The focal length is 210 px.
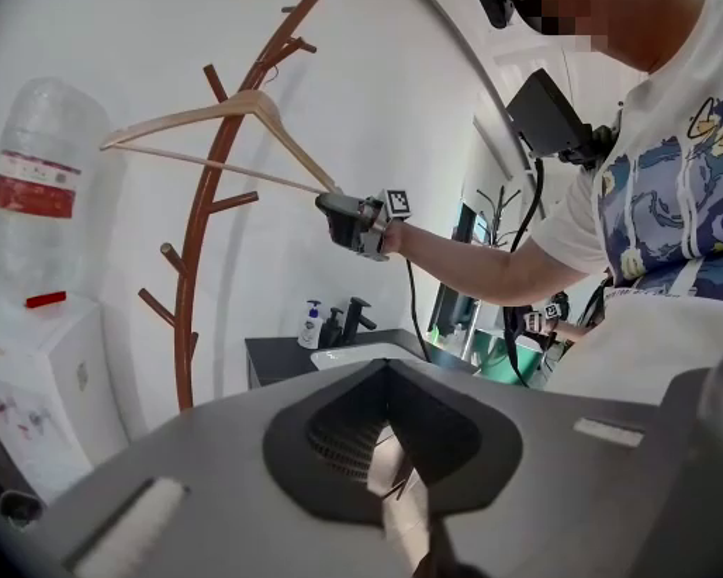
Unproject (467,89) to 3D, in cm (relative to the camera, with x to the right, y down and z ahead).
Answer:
(69.7, -134.4, 95.2)

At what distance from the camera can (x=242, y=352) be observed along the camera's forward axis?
69.5 cm

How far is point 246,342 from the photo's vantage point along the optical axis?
0.668m

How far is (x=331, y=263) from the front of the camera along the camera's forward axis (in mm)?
801

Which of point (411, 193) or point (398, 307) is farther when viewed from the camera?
point (398, 307)

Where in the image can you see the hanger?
(244, 106)

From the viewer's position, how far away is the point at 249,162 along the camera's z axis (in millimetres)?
531

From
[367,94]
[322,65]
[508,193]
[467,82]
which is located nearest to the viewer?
[322,65]

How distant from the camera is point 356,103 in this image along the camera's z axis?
633 mm

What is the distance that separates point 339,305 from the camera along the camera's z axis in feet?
2.893

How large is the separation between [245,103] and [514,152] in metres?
2.632

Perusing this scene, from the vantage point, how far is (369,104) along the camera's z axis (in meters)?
0.663

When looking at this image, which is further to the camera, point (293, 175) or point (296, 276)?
point (296, 276)

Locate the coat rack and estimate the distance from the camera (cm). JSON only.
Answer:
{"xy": [192, 251], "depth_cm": 30.8}

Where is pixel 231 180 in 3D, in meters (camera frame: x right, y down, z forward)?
(-0.384, -0.298, 0.523)

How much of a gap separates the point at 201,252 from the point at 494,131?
234.1cm

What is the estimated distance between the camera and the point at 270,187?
1.943ft

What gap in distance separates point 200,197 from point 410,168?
0.882 meters

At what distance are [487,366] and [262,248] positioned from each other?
195.6 centimetres
